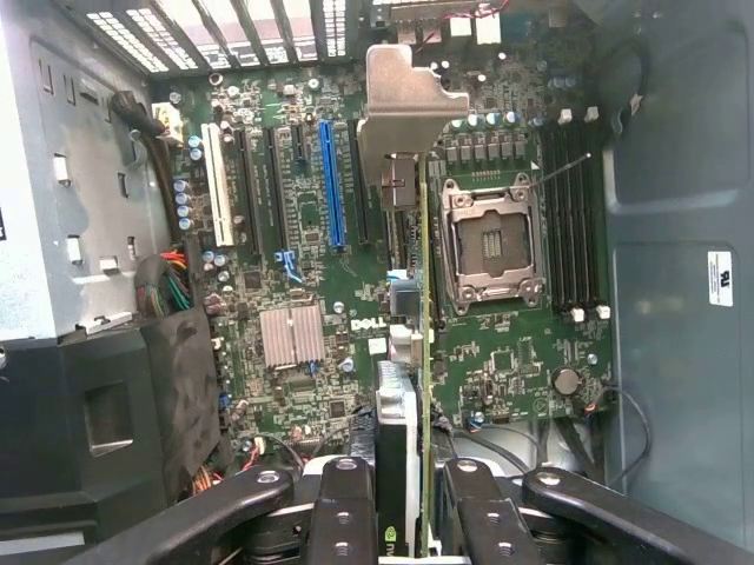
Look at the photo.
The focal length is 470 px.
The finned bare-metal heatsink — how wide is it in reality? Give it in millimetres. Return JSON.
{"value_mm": 44}
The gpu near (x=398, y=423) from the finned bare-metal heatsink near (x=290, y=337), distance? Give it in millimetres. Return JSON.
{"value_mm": 237}
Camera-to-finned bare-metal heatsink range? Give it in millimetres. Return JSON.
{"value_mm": 348}
